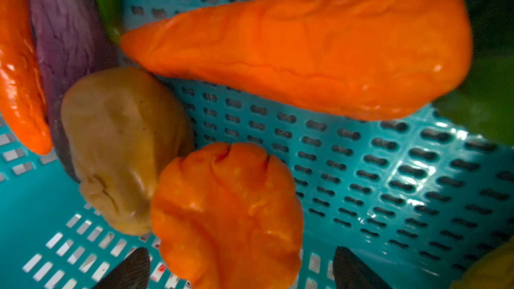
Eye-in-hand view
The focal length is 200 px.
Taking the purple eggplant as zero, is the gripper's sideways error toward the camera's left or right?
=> right
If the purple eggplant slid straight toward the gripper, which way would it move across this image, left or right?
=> right
